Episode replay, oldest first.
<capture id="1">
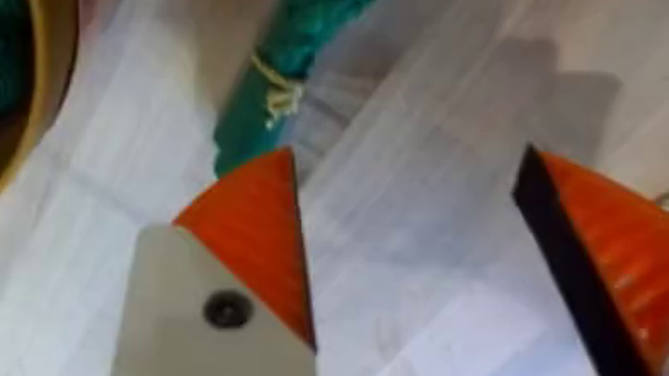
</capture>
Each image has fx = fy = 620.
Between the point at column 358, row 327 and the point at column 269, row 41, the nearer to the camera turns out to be the point at column 269, row 41.
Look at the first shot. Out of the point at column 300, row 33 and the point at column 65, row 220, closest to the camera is the point at column 300, row 33.
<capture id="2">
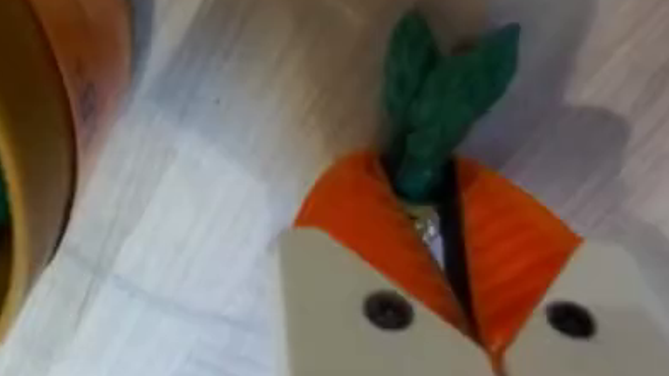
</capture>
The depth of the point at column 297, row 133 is 20.5cm.
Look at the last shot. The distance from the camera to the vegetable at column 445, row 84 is 18.9cm.
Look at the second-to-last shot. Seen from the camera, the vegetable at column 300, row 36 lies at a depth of 21.8cm.
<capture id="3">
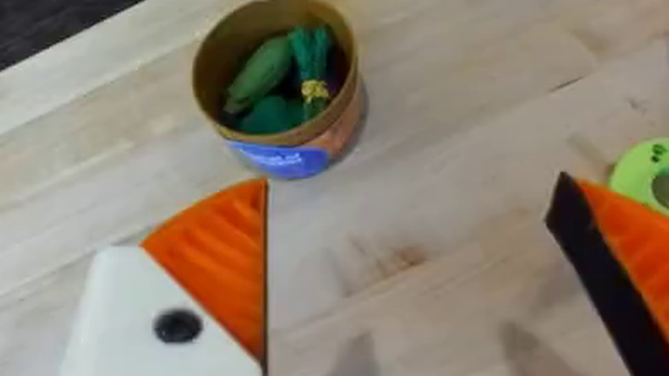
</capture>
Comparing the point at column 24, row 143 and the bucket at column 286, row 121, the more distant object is the point at column 24, row 143.
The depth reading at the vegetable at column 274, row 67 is 52.7cm.
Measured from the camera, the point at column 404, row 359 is 48.2cm away.
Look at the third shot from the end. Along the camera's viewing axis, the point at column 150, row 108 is 25.2cm out.
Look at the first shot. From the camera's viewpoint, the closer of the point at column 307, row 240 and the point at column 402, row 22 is the point at column 402, row 22.
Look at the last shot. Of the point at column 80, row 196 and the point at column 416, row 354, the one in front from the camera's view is the point at column 416, row 354.
